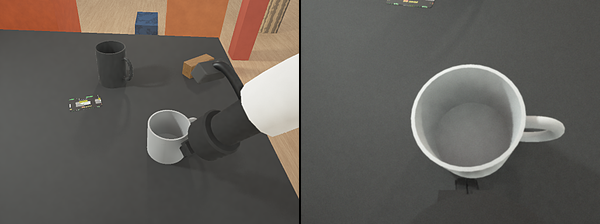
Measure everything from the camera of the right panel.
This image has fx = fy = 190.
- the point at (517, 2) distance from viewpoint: 28.8 cm
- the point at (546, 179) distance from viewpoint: 19.5 cm
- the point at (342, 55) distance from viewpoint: 30.5 cm
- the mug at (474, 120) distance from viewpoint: 22.6 cm
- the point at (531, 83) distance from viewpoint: 23.6 cm
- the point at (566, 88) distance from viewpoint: 22.7 cm
